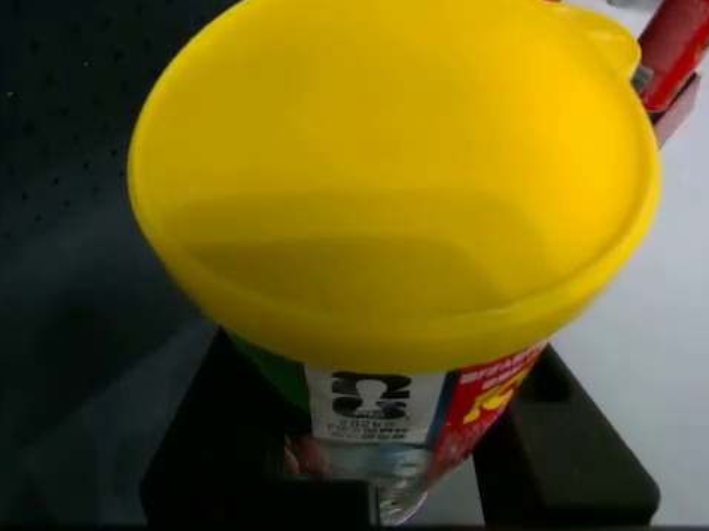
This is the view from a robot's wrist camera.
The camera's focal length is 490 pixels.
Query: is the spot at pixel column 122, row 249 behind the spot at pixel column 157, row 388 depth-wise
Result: Yes.
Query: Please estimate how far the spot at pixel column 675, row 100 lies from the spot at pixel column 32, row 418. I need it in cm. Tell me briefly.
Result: roughly 68.8 cm
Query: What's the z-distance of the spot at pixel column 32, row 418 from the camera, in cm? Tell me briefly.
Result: 29.2 cm from the camera.
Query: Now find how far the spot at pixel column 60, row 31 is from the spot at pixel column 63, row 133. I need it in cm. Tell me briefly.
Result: ~7.4 cm
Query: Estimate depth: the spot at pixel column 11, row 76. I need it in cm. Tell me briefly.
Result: Close to 32.1 cm.
